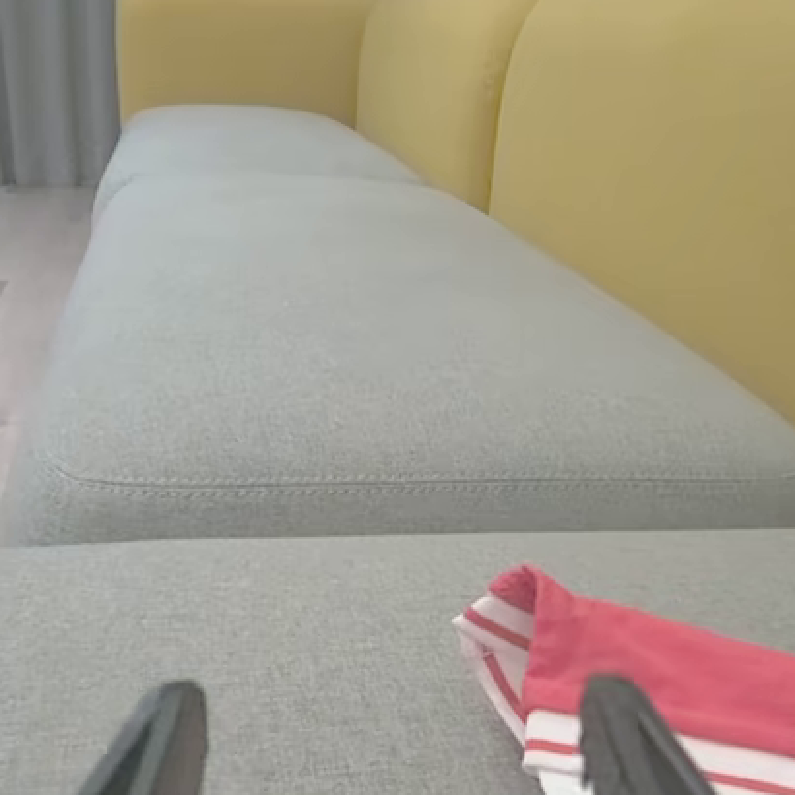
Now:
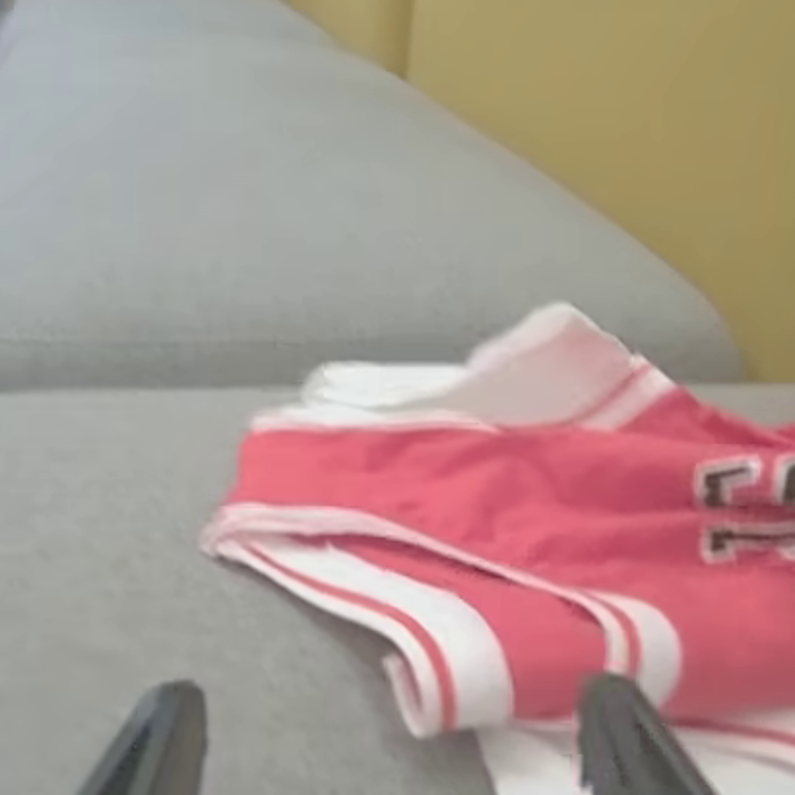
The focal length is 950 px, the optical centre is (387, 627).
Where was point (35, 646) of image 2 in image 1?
out of view
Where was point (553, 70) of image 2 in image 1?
[636, 208]
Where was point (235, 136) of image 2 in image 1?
[333, 279]
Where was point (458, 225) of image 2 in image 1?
[551, 366]
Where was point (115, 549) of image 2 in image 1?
[244, 722]
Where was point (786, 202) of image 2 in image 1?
out of view
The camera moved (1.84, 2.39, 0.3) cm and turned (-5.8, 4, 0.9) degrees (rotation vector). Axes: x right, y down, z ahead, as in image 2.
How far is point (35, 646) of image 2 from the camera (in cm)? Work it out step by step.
Match in image 1: out of view, so can't triangulate
Depth by eye ≈ 24.7 cm
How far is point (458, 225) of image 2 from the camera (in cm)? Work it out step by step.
Match in image 1: (551, 366)
Lens distortion: small
Without the rotation = (551, 366) rotated by (5.8, -4, -0.9) degrees = (483, 260)
Parallax in y = 260 − 225 = 35 px
Pixels from centre = 260 − 627 = -367 px
Depth = (focal length × move down − pixels from centre × move ahead) / parallax = (950 × 2.39 − (-367) × 0.3) / 35 = (2270.5 − (-110.1)) / 35 = 2380.6 / 35 = 68.0 cm
